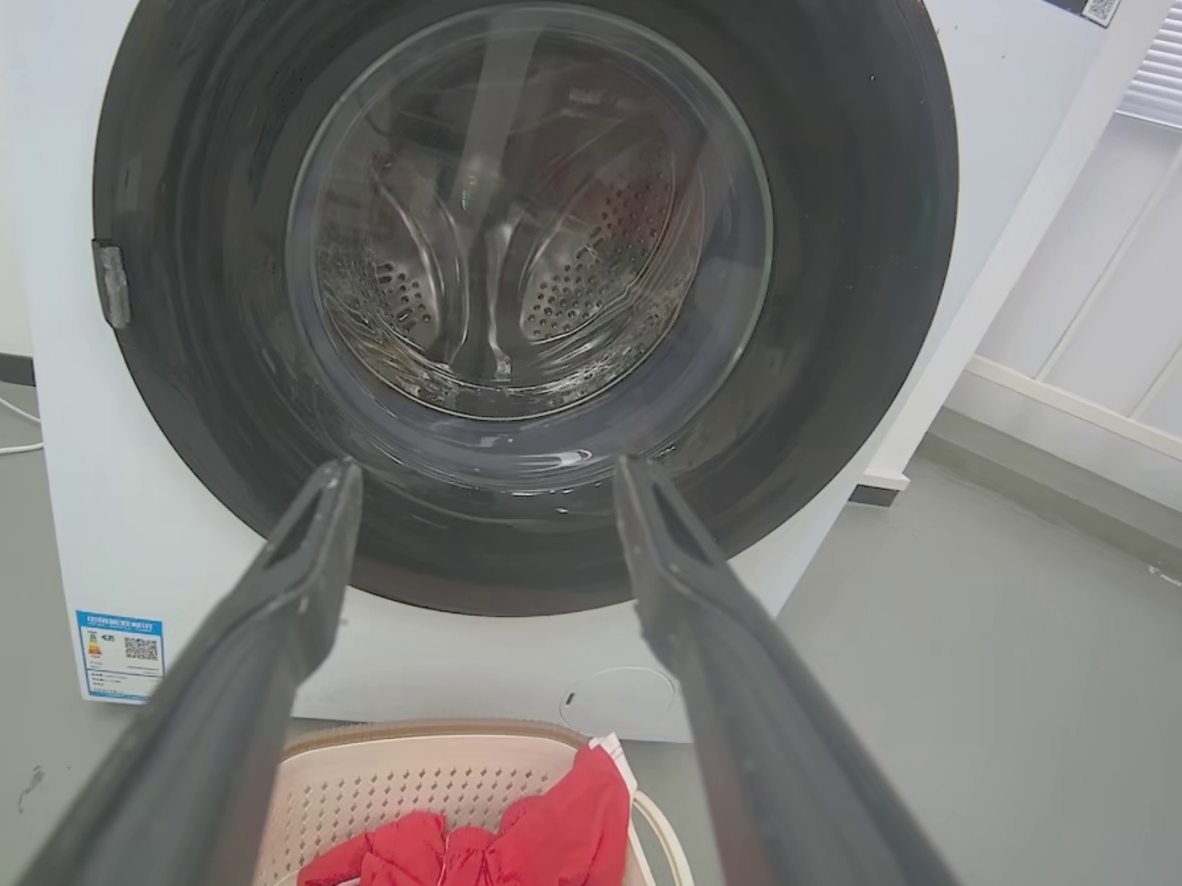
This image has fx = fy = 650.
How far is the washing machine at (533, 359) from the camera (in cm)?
41.6
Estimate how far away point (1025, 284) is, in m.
1.597
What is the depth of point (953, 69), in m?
0.365
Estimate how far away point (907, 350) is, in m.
0.402
